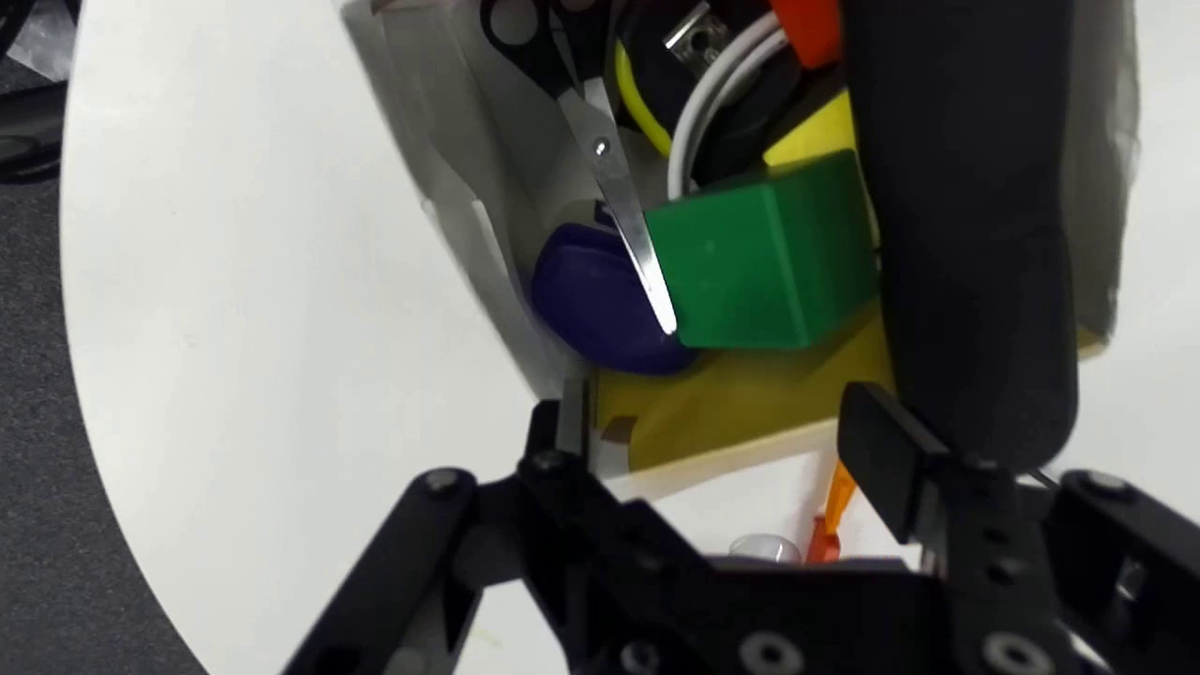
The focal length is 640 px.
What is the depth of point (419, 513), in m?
0.105
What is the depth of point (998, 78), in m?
0.151
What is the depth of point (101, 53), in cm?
26.3
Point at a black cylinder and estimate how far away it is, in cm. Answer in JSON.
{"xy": [970, 234], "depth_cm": 16.8}
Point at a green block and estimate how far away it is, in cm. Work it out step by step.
Pixel: (736, 267)
Edge pixels: (748, 179), (794, 348)
Size in the image = √((794 − 748)² + (348 − 179)²) = 175 px
Real size ≈ 5.1 cm
Distance = focal length × real size / size in the image = 640 × 5.1 / 175 = 18.7 cm
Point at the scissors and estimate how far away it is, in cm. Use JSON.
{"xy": [607, 158], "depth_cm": 22.6}
